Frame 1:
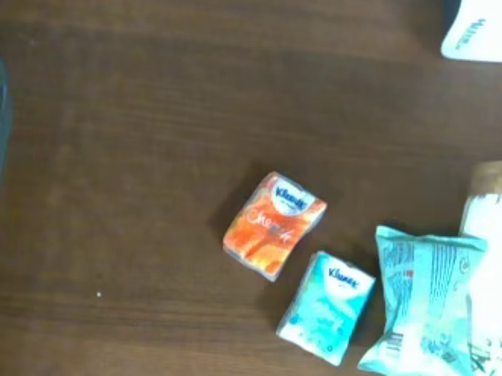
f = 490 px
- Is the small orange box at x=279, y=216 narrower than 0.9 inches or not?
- nope
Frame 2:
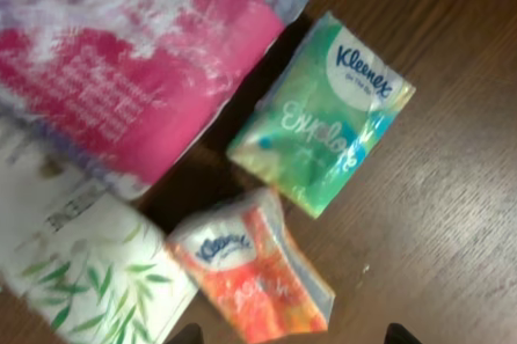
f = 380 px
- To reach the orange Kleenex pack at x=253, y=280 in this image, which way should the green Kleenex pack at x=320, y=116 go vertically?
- down
